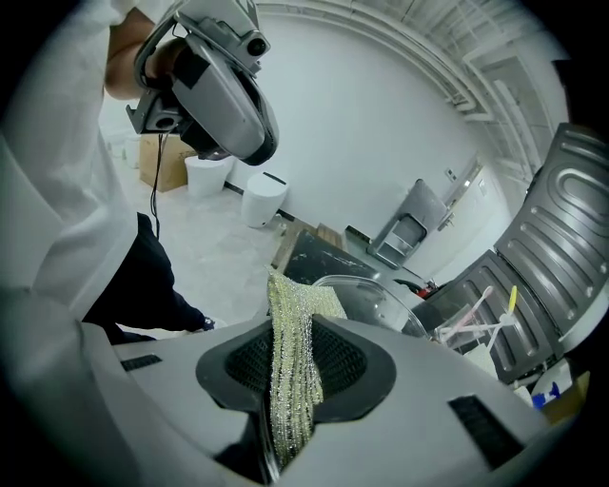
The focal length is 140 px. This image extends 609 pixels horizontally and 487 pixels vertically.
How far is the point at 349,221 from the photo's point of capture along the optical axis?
6.212 feet

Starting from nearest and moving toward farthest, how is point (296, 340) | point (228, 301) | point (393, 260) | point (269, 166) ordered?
point (296, 340) → point (228, 301) → point (269, 166) → point (393, 260)

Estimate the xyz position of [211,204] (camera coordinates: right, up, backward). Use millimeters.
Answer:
(-1080, 457, -1524)

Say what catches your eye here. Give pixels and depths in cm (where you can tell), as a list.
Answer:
- cloth (289,380)
- lid (365,301): 19.9 cm

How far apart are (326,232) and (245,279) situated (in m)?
1.21

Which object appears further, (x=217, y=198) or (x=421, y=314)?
(x=217, y=198)

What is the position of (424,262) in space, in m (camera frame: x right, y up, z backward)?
(2.036, -0.313, -1.960)

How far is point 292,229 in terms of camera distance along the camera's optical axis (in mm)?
1780

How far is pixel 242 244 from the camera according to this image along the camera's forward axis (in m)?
1.34

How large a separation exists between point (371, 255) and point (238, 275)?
161.3cm

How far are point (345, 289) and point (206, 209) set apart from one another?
1.75m

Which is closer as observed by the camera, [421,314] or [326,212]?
[421,314]

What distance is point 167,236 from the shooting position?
3.306 ft

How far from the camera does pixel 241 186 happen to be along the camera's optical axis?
1.82 metres

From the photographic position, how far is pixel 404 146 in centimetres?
127.4

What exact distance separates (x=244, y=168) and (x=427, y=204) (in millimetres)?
2360

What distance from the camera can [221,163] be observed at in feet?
4.67

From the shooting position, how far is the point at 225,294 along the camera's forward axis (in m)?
0.95
